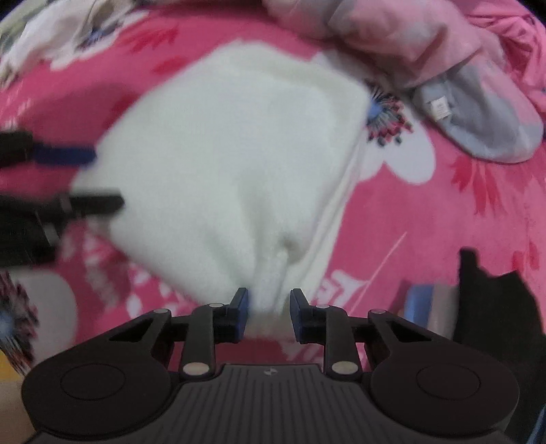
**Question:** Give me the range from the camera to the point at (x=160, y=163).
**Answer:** 16.9 cm or so.

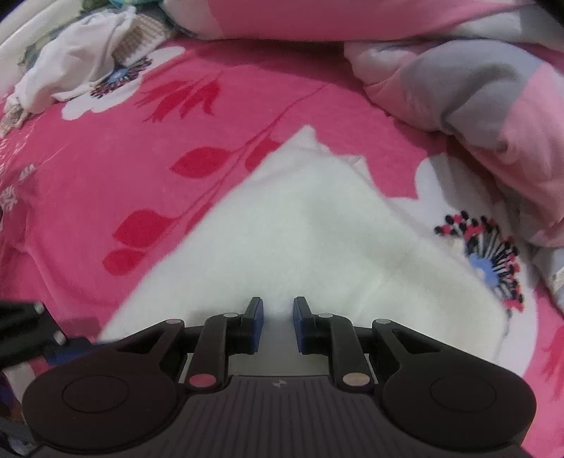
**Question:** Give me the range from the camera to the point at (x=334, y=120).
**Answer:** 25.5 cm or so.

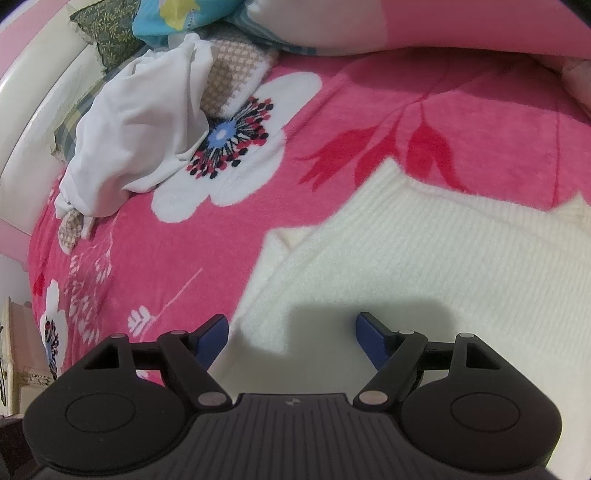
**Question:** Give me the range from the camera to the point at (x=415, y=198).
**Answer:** 16.3 cm or so.

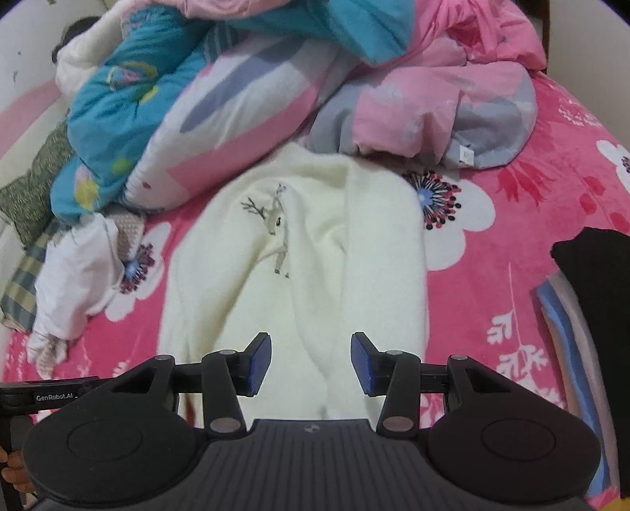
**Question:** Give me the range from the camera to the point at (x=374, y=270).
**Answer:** 35.3 cm or so.

